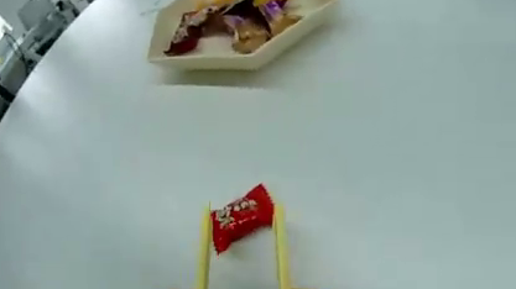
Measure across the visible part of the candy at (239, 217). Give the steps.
Physical span: about 2.3 cm
Opposite edges: (231, 202), (249, 234)
Span in the image = sqrt((249 - 231)^2 + (234 - 202)^2) = 37 px
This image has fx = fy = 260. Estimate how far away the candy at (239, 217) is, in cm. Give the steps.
Distance = focal length * physical span / span in the image = 260 * 2.3 / 37 = 16.2 cm
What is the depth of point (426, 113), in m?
0.15
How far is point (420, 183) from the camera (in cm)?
13.6
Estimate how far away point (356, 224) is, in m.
0.14
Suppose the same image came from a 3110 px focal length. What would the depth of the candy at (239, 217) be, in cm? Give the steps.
Distance = focal length * physical span / span in the image = 3110 * 2.3 / 37 = 193.3 cm
